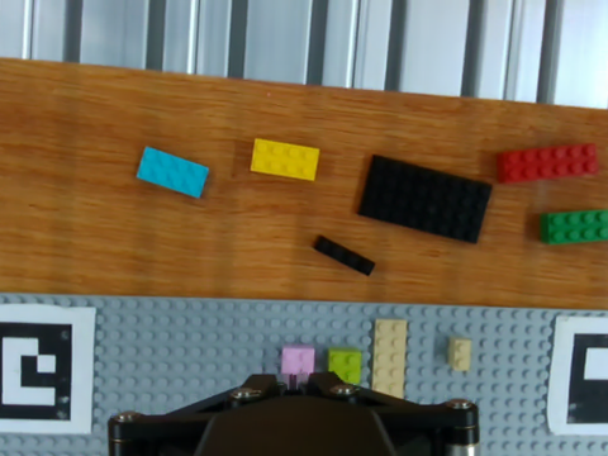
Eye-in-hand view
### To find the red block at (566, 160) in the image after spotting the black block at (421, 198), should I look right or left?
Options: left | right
right

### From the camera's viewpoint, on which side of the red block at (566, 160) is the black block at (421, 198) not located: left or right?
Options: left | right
right

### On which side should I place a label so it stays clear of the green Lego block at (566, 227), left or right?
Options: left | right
left

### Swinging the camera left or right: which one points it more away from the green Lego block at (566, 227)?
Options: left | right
left

